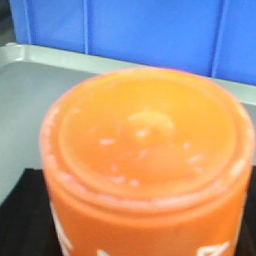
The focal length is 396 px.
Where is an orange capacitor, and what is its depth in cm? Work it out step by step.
Location: (147, 171)
Edges: (44, 178), (249, 178)
Size in the image = 249 - 44 = 205 px
Real size ~ 4.0 cm
Depth = focal length * real size / size in the image = 396 * 4.0 / 205 = 7.7 cm
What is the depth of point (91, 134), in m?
0.081
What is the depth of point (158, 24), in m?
0.403
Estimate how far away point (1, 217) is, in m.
0.086
